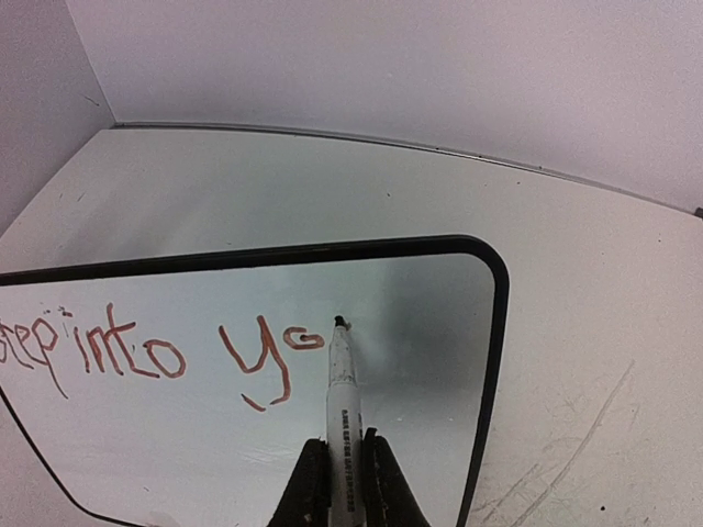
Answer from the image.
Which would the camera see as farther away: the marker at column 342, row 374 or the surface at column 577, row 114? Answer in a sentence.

From the camera's viewpoint, the farther of the marker at column 342, row 374 and the surface at column 577, row 114 is the surface at column 577, row 114.

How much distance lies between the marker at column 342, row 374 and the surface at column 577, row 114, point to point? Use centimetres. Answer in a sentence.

The segment joining the marker at column 342, row 374 and the surface at column 577, row 114 has a length of 46.9 centimeters.

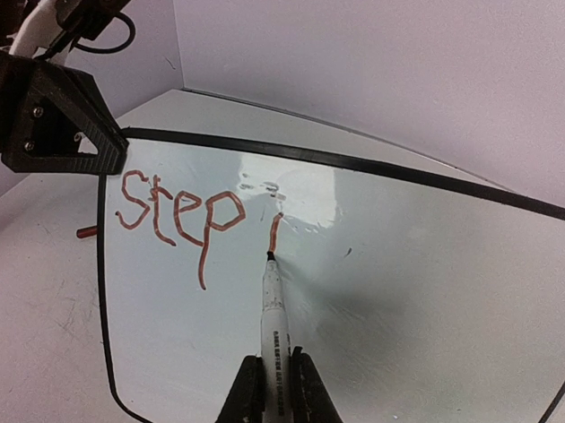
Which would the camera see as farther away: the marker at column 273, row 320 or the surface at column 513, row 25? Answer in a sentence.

From the camera's viewpoint, the farther of the marker at column 273, row 320 and the surface at column 513, row 25 is the surface at column 513, row 25.

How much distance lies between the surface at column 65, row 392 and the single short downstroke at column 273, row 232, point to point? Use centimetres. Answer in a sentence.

The segment joining the surface at column 65, row 392 and the single short downstroke at column 273, row 232 has a length of 26.6 centimeters.

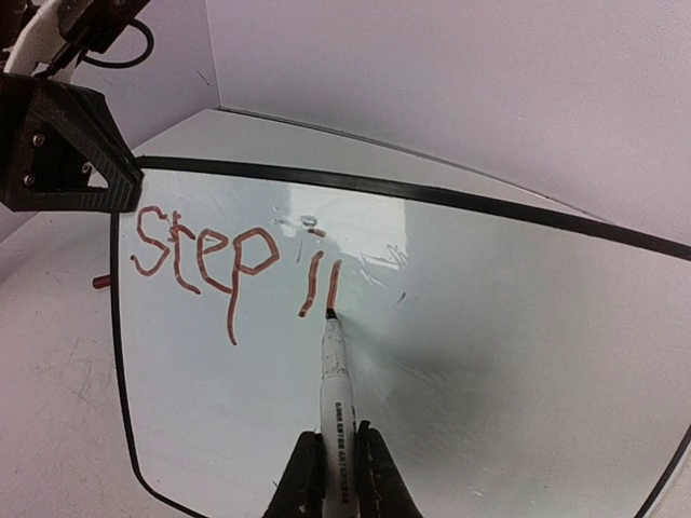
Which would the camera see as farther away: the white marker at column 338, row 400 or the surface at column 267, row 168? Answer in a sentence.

From the camera's viewpoint, the farther of the white marker at column 338, row 400 and the surface at column 267, row 168 is the surface at column 267, row 168.

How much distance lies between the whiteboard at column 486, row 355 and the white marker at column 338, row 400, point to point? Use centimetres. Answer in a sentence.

The segment joining the whiteboard at column 486, row 355 and the white marker at column 338, row 400 has a length of 6.3 centimeters.

